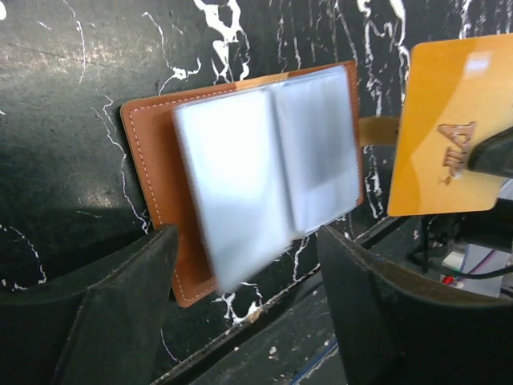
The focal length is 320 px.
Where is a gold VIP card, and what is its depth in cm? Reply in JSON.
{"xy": [458, 104], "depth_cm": 13.5}
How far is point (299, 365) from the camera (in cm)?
24.6
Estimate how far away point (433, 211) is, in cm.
16.3
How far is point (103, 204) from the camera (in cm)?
13.6
